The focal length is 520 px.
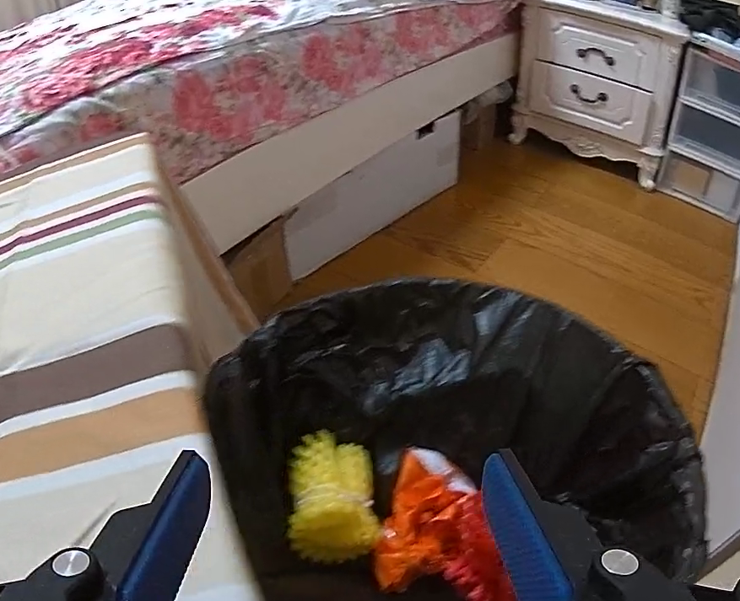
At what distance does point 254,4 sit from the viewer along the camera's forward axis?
0.828m

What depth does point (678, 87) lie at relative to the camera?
4.318 feet

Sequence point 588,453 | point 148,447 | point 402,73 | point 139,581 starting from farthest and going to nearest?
point 402,73
point 588,453
point 148,447
point 139,581

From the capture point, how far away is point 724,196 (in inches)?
54.82

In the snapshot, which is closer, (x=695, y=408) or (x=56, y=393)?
(x=56, y=393)

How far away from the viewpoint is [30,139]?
532 mm

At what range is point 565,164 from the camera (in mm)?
1640

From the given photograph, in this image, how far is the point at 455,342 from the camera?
333 mm

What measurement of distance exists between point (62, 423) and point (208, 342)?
0.097 m

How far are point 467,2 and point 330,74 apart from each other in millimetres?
532

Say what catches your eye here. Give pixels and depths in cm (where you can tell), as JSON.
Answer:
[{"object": "yellow foam net", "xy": [332, 497]}, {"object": "black-lined trash bin", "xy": [640, 393], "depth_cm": 26.9}]

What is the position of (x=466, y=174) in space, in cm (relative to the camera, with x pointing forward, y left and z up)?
(157.5, -30.0, 39.3)

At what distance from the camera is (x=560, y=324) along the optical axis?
1.027 feet

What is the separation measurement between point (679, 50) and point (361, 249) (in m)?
1.132

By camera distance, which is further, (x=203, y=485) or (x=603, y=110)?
(x=603, y=110)

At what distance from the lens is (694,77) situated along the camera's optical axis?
126.9 cm

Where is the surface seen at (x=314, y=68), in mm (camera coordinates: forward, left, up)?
(893, 99, 430)

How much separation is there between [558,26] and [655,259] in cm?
77.7
